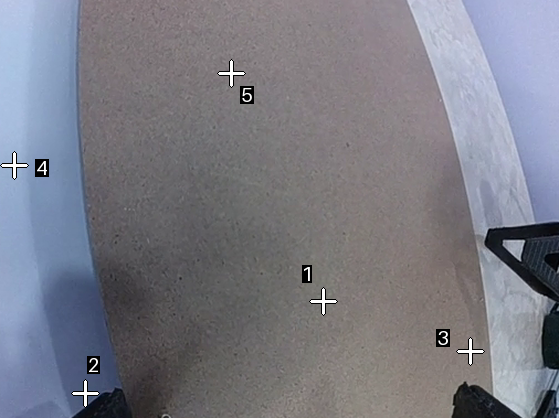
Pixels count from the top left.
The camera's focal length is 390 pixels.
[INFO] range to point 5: 16.7 cm
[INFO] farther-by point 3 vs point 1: 9.5 cm
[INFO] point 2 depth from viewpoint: 11.5 cm
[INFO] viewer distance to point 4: 11.6 cm
